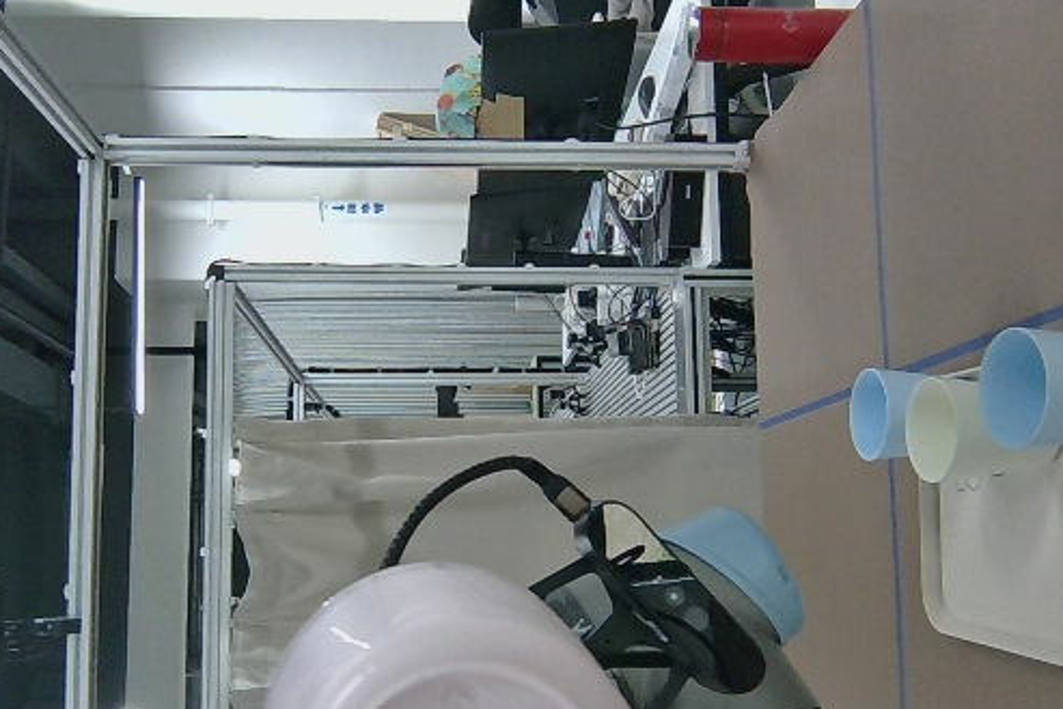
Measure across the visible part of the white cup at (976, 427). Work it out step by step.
Real size ≈ 6.7 cm
Edge pixels: (972, 382), (982, 476)
Apparent size = √((982 - 972)² + (476 - 382)²) = 95 px
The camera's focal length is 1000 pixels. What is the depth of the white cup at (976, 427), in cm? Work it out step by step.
Distance from the camera = focal length · real size / apparent size = 1000 · 6.7 / 95 = 70.5 cm
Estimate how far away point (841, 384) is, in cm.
109.5
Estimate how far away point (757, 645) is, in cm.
42.9
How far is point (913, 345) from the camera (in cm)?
93.4
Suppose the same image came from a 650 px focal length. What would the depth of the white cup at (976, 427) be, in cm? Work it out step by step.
Distance from the camera = focal length · real size / apparent size = 650 · 6.7 / 95 = 45.8 cm
